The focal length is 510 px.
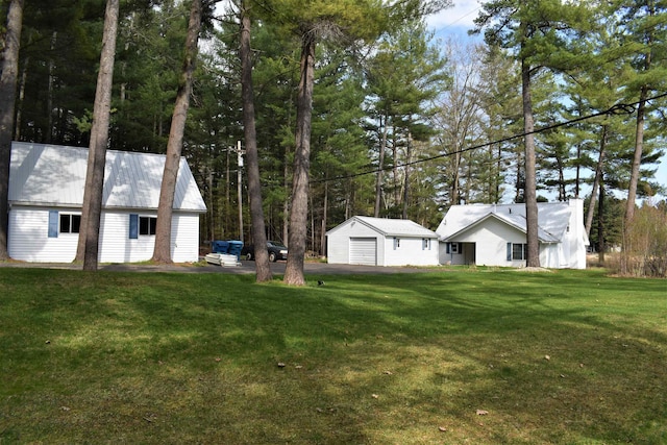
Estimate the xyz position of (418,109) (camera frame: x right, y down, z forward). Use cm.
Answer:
(677, -898, 4047)

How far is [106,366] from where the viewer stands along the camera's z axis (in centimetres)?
539

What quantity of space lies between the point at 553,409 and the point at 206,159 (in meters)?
40.9

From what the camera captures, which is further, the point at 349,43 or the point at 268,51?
the point at 268,51

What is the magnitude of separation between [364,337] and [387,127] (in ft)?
117

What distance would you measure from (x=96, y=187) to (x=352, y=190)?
36.9 metres

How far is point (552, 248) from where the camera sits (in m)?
34.3

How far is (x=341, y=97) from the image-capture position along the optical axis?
3875 centimetres

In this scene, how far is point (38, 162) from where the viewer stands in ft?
72.7

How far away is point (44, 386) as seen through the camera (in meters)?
4.71

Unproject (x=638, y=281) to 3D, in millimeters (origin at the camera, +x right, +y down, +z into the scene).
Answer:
(11941, 2327, 19875)

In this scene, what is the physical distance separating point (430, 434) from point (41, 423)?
304 centimetres

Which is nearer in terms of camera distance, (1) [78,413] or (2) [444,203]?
(1) [78,413]

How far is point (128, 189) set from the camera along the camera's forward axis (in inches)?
896

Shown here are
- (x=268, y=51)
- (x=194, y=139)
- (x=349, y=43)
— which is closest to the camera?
(x=349, y=43)

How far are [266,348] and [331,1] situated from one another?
30.2ft

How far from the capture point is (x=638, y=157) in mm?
28734

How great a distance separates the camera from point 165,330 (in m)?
6.65

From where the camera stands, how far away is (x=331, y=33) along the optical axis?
13.1 m

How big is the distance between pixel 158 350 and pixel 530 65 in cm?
2508

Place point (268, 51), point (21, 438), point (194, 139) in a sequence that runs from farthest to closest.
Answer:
point (194, 139)
point (268, 51)
point (21, 438)

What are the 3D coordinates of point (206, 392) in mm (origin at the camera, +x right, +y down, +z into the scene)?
(-1223, 1641, 4902)

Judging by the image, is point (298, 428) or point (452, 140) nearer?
point (298, 428)
